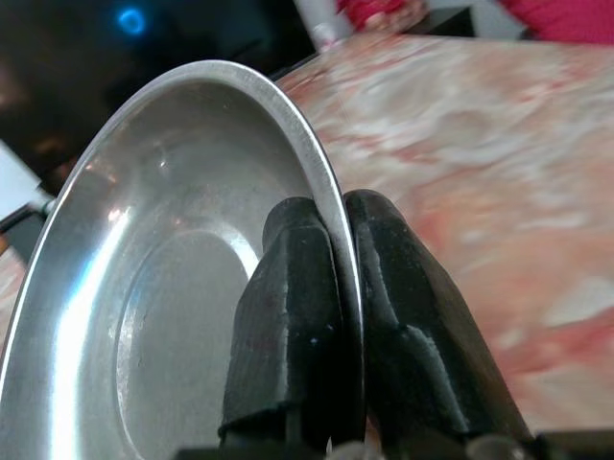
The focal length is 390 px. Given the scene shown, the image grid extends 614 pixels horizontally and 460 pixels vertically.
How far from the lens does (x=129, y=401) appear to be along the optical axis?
0.510ft

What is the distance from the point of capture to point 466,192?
0.259 metres

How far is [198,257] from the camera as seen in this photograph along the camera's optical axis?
15.1 cm

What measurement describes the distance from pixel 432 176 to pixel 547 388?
171 millimetres

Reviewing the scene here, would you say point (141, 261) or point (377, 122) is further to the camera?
point (377, 122)

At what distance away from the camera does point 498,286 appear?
0.195 meters

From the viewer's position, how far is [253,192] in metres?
0.134

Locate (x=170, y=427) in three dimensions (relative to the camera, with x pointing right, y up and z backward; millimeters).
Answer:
(-47, -71, -134)

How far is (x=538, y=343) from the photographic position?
165mm

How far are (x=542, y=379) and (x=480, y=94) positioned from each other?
0.275m

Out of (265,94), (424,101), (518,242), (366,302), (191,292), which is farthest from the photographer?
(424,101)

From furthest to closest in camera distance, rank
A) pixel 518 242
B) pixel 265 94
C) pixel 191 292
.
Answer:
1. pixel 518 242
2. pixel 191 292
3. pixel 265 94

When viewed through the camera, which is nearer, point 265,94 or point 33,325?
point 265,94

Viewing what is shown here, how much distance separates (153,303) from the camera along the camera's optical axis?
0.164 metres

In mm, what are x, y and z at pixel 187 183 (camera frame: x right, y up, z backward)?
(-50, 18, -164)

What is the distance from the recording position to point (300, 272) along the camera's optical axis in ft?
0.204

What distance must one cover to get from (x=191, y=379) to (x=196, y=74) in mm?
104

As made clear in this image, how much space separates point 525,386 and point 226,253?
12.9 cm

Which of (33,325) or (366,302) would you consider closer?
(366,302)

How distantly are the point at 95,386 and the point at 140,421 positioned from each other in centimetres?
3.6

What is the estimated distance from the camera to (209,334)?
0.438 feet

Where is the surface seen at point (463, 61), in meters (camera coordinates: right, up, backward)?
(0.176, 0.182, -0.429)

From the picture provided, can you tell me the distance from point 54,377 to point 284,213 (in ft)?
0.515
